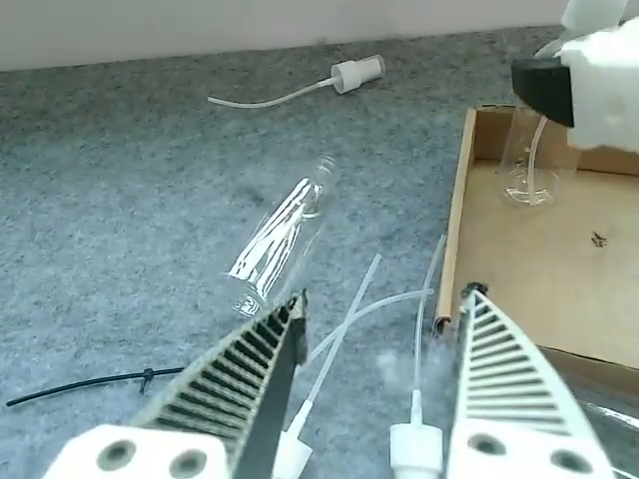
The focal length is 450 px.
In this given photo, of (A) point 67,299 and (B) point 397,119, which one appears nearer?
(A) point 67,299

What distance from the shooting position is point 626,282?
0.24 metres

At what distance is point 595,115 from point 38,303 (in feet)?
1.00

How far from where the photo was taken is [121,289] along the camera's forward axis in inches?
10.82

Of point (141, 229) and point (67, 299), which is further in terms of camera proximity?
point (141, 229)

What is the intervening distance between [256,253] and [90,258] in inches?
5.06

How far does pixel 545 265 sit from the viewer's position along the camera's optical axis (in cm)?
25.2

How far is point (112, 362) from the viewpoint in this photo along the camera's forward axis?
0.25m

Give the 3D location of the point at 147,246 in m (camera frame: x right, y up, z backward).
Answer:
(-0.111, -0.005, -0.294)

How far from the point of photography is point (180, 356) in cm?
24.4

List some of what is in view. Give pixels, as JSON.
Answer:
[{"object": "black cable tie", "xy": [91, 383]}, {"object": "uncapped clear bottle", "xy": [281, 235]}]

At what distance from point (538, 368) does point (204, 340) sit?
19.0cm

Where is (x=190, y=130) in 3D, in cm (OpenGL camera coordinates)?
(-10.2, 8.7, -36.2)

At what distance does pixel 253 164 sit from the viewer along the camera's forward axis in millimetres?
331

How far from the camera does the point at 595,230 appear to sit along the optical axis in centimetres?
26.3

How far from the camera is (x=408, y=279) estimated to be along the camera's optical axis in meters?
0.26

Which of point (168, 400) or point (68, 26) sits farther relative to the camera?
point (68, 26)

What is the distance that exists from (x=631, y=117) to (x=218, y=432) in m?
0.16
